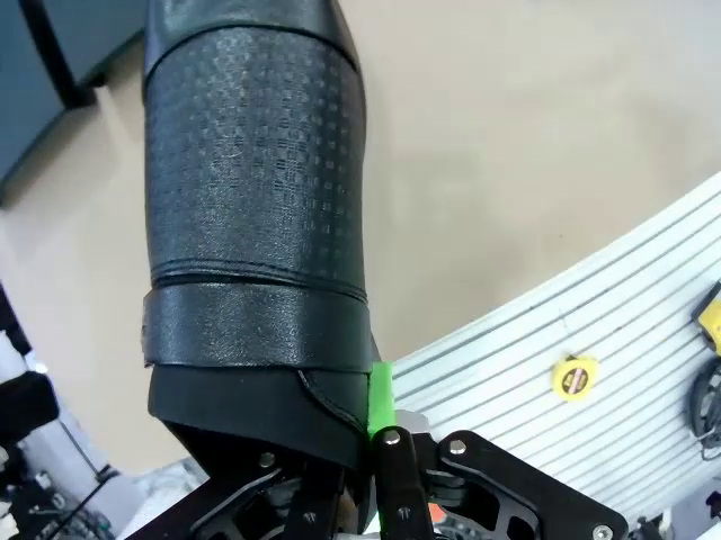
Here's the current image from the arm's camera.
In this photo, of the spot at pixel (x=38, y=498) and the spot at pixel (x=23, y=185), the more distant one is the spot at pixel (x=38, y=498).
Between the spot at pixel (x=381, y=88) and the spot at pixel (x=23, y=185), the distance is 16.9 inches.
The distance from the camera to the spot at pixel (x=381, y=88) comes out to 12.5 inches.
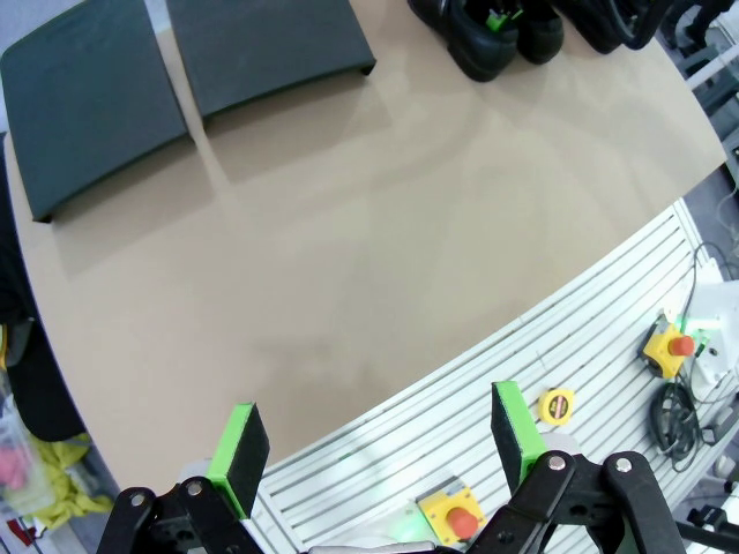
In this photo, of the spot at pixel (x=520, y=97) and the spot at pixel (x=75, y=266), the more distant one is the spot at pixel (x=520, y=97).
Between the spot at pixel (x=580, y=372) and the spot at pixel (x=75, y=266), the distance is 30.5 inches.
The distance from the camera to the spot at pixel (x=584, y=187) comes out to 21.4 inches.
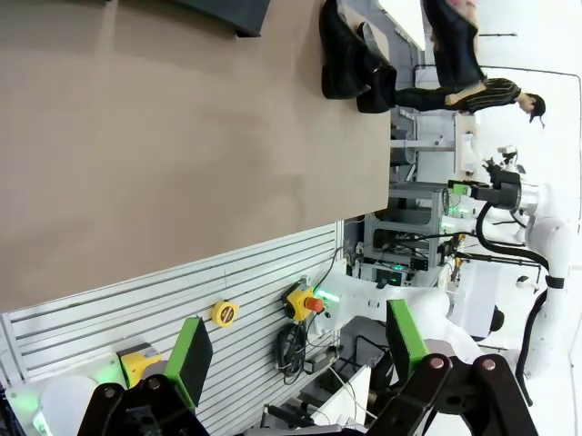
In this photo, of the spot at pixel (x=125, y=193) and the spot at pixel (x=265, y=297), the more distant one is the spot at pixel (x=265, y=297).
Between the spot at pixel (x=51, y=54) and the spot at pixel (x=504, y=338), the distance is 176.8 inches.
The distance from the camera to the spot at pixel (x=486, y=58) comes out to 130.6 inches.
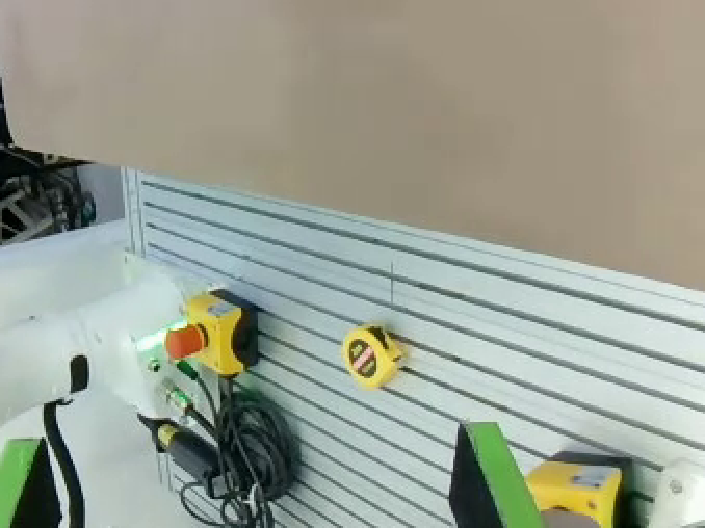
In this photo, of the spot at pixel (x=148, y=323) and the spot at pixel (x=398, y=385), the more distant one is the spot at pixel (x=148, y=323).
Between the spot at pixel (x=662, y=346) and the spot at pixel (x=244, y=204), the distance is 19.7 inches.
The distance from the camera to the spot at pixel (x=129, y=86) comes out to 27.5 inches.
